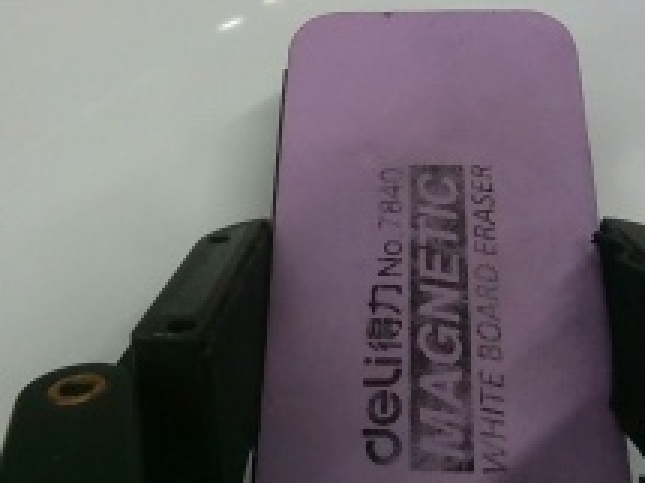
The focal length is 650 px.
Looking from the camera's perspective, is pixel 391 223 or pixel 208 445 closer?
pixel 208 445

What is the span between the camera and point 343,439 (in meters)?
0.080

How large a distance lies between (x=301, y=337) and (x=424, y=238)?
2.2 cm

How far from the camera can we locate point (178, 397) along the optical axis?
0.226ft

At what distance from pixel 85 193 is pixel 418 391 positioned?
9.3cm

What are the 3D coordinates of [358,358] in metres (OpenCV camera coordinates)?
(0.005, 0.015, 0.084)

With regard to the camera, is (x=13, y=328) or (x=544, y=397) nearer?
(x=544, y=397)

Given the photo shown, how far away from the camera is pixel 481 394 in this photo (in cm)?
8.1

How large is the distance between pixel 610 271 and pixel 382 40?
5.0cm

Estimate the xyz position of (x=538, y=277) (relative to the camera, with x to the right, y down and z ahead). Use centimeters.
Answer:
(2.9, 0.5, 8.6)

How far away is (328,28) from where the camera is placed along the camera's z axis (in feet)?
0.346

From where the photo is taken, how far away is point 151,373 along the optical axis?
6.8cm

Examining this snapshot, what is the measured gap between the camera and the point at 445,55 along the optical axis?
10.1 centimetres

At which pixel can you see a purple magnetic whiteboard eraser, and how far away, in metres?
[442,325], 0.084 metres

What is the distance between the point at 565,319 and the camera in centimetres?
8.4

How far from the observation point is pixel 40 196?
0.474 ft

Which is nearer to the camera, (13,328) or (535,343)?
(535,343)

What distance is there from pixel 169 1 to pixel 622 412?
137 mm
